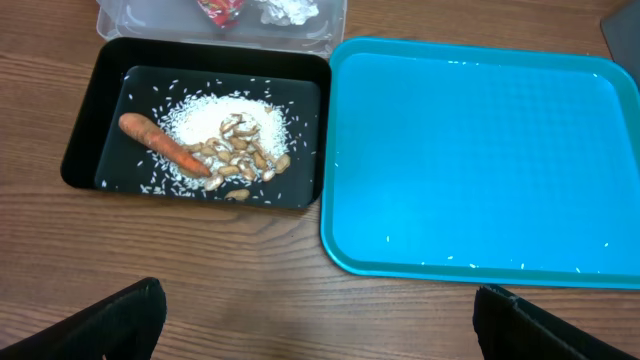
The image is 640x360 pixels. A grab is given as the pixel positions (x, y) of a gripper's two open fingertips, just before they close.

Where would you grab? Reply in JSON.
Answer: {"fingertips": [[239, 182], [244, 215]]}

